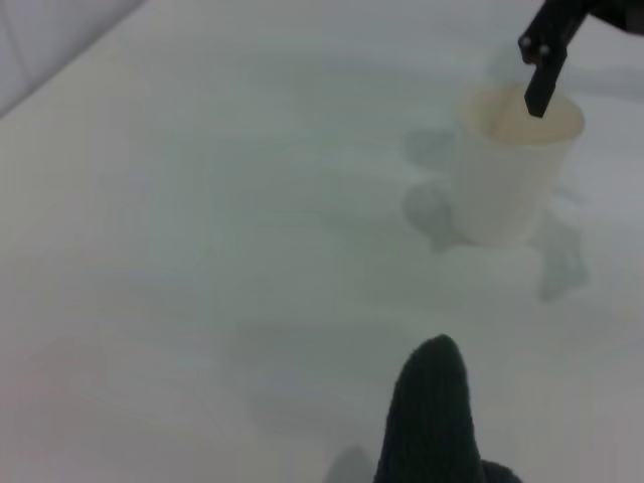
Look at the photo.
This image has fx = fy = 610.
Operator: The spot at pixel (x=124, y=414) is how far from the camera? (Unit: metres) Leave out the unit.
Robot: 0.292
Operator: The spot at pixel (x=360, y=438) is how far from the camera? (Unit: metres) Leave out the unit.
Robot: 0.286
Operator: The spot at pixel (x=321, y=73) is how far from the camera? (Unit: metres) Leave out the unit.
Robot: 0.558
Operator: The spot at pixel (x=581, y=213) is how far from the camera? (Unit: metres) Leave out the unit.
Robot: 0.414
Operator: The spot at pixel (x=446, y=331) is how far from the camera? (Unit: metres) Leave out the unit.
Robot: 0.335
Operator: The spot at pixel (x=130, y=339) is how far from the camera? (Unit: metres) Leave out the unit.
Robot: 0.326
